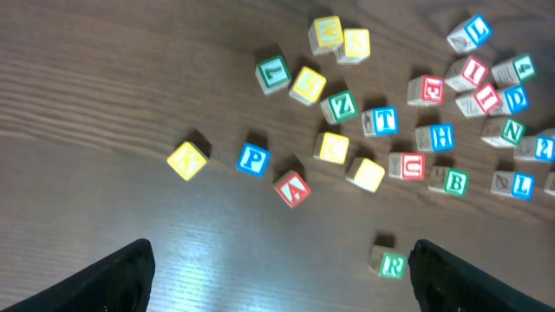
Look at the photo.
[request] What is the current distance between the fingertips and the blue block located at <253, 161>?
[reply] 21.8 cm
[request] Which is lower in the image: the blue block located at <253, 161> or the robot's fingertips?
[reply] The robot's fingertips
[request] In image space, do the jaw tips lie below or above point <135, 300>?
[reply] Above
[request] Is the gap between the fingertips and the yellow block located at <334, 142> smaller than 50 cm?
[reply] Yes
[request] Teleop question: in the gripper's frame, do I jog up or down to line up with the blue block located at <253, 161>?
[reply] Down
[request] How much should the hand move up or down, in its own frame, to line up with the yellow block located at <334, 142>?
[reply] 5.6 cm down
